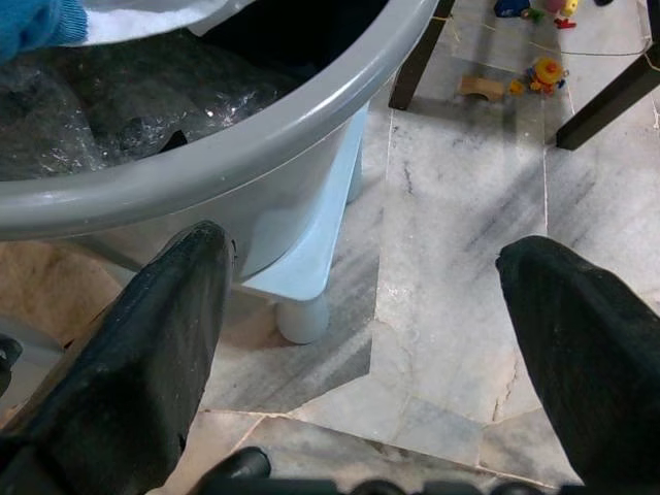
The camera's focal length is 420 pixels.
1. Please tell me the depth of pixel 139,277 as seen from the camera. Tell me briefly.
The distance between the lens and pixel 139,277 is 0.072 m.
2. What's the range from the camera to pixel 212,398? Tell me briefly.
In camera coordinates, pixel 212,398 has a depth of 0.603 m.
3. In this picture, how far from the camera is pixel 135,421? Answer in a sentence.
The estimated depth of pixel 135,421 from the camera is 0.060 m.
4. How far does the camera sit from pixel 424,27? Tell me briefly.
The depth of pixel 424,27 is 0.157 m.
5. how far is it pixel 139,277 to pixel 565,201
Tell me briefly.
Between pixel 139,277 and pixel 565,201, the distance is 0.788 m.
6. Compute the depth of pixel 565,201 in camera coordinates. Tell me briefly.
The camera is separated from pixel 565,201 by 0.720 m.
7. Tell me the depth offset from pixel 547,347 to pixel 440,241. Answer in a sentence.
The distance from the camera to pixel 440,241 minus the distance to pixel 547,347 comes out to 0.601 m.
